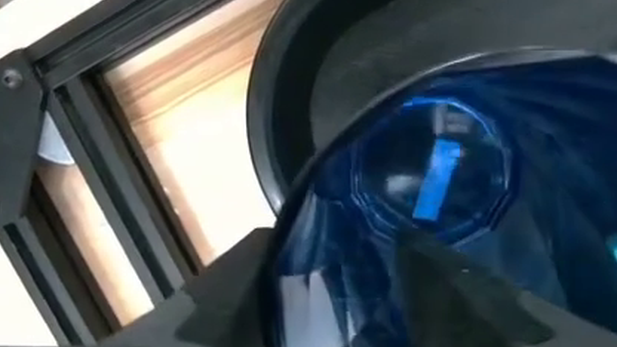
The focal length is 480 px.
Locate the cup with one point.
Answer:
(487, 195)

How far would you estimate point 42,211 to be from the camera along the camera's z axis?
0.692ft

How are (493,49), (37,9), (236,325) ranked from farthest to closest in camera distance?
1. (37,9)
2. (493,49)
3. (236,325)

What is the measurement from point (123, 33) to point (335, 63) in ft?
0.277

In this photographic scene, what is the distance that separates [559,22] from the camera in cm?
17.2

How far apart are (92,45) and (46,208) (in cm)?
7.6

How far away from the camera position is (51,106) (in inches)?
7.75

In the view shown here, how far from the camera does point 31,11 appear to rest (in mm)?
198

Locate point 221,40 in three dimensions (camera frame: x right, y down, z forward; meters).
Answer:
(-0.035, -0.053, 0.191)

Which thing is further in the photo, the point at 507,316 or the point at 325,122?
the point at 325,122

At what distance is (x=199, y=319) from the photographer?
0.210ft

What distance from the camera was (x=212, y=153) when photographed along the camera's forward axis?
20.2 centimetres

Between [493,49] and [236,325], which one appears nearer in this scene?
[236,325]

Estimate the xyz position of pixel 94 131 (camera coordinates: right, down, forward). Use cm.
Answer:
(-9.0, -1.8, 19.9)

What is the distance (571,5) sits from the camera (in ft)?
0.560

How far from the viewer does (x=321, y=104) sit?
19.0 cm

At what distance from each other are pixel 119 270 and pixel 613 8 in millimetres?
222

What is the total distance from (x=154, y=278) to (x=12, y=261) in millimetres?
69
